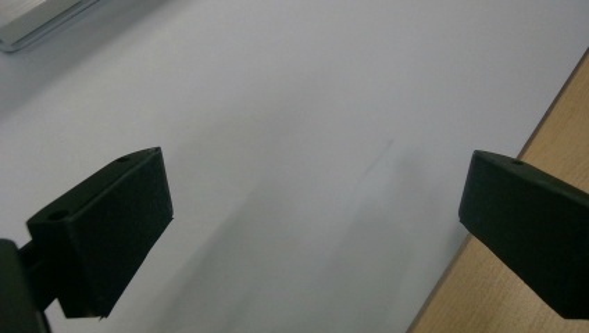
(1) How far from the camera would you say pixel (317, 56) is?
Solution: 16.2 cm.
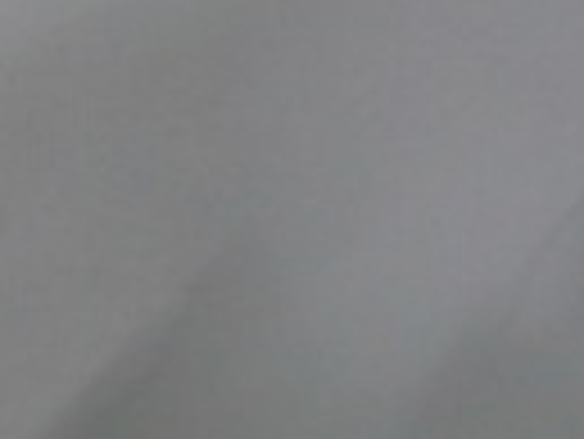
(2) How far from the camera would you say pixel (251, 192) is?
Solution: 14.1 cm.
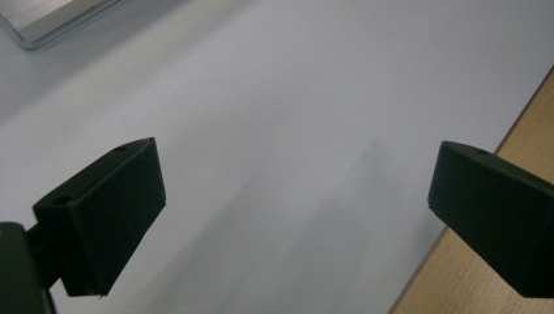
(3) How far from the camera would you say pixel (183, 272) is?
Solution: 11.7 cm.
